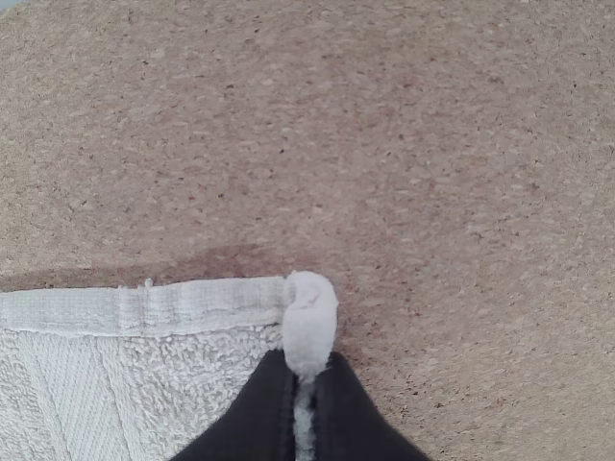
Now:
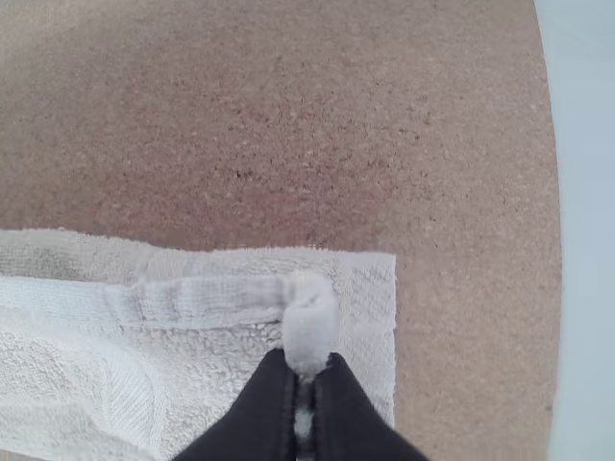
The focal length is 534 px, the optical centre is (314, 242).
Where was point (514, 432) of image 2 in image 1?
out of view
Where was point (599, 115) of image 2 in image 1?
out of view
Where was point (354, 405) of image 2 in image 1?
on the gripper
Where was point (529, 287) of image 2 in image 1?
out of view
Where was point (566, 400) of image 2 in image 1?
out of view
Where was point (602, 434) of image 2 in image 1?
out of view
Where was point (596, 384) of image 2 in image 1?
out of view
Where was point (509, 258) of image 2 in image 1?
out of view
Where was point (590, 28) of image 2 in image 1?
out of view
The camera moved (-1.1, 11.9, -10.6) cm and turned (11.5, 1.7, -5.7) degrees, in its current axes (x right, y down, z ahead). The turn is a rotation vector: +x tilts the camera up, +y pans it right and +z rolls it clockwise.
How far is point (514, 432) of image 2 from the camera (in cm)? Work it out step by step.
Same point in image 1: out of view, so can't triangulate
Depth by eye: about 19.4 cm
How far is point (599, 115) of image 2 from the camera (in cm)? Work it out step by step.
Same point in image 1: out of view, so can't triangulate
Depth by eye: about 20.3 cm
